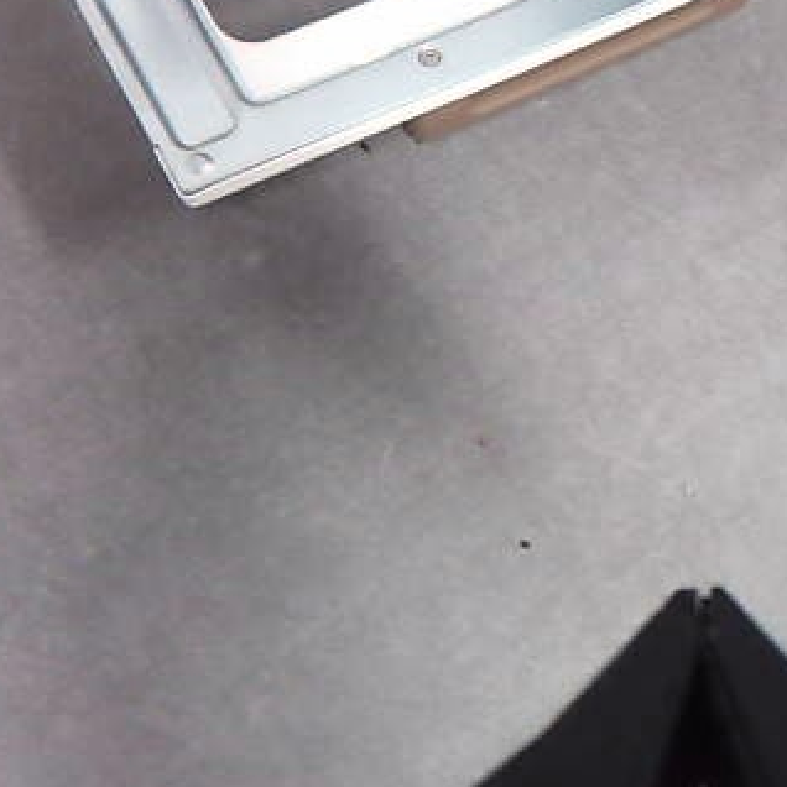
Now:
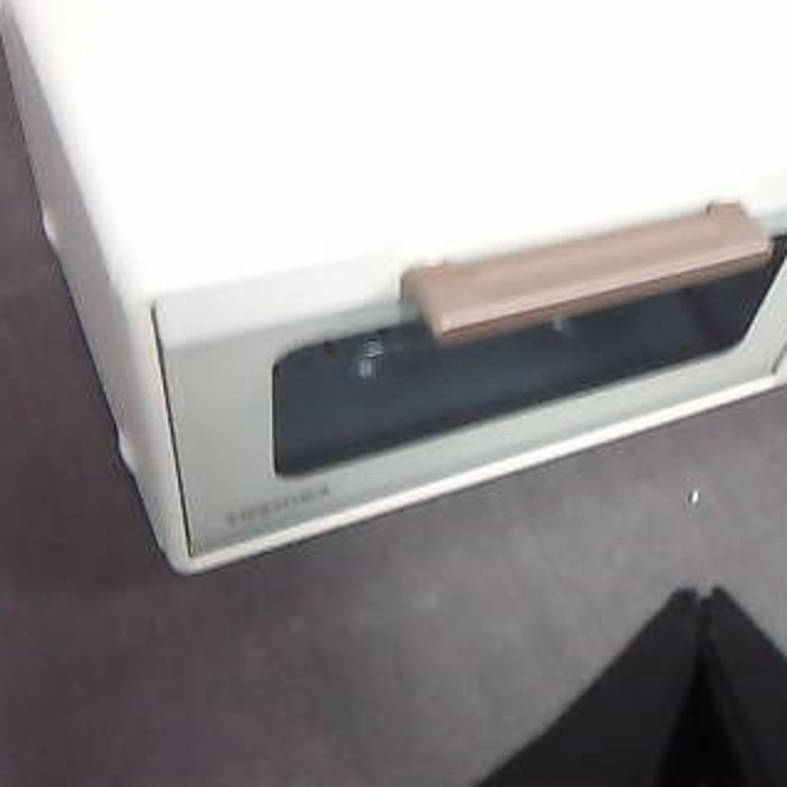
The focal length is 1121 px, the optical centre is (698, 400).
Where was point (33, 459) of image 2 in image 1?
out of view
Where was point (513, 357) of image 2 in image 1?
out of view
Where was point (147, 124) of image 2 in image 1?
out of view
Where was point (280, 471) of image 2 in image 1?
out of view
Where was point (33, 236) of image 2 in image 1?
out of view
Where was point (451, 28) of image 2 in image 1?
out of view
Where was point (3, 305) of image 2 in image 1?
out of view
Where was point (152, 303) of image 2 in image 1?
out of view
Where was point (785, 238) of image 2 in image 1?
out of view
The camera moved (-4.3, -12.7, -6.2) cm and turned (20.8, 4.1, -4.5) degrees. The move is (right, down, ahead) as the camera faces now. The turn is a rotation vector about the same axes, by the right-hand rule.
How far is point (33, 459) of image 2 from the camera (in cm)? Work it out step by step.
Match in image 1: out of view, so can't triangulate
Estimated depth ≈ 48.7 cm
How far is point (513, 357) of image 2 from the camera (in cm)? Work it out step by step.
Match in image 1: out of view, so can't triangulate
Estimated depth ≈ 45.2 cm
